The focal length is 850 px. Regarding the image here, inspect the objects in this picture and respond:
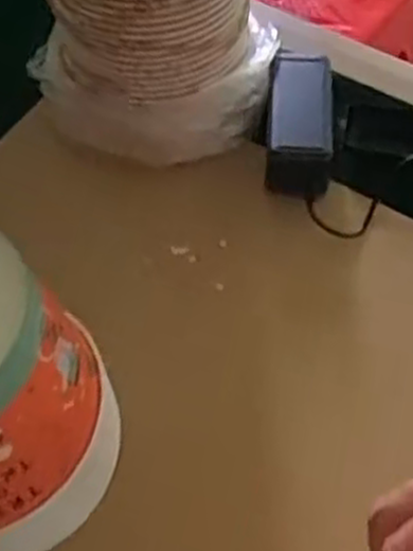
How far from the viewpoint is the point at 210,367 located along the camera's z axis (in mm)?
663

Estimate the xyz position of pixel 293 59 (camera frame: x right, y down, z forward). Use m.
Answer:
(0.078, -0.193, 0.742)

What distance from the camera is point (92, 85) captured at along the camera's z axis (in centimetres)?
69.9

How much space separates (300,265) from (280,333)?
5.7 centimetres

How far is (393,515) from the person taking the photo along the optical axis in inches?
15.70

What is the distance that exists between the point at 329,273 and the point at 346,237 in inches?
1.30

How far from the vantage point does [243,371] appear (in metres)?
0.662

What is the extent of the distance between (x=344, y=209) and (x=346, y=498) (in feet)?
0.726

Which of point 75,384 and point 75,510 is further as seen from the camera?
point 75,510

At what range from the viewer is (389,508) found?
40.1 cm

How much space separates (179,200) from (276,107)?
12.4cm

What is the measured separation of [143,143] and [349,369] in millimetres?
255

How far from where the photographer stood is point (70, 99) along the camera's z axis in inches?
28.46

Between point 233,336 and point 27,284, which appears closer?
point 27,284

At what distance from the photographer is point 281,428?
65.5cm

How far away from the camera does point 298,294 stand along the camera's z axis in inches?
26.40

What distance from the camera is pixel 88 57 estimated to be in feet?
2.214

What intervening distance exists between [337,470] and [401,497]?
0.243 m

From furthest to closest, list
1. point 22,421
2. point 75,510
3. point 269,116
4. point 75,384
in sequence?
point 269,116, point 75,510, point 75,384, point 22,421

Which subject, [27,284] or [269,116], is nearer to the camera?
[27,284]

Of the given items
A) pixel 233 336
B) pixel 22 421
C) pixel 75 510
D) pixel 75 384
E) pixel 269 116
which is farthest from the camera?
pixel 269 116

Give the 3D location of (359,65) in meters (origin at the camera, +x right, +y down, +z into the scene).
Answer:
(0.142, -0.194, 0.764)

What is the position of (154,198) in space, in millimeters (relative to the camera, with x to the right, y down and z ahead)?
(-44, -65, 713)
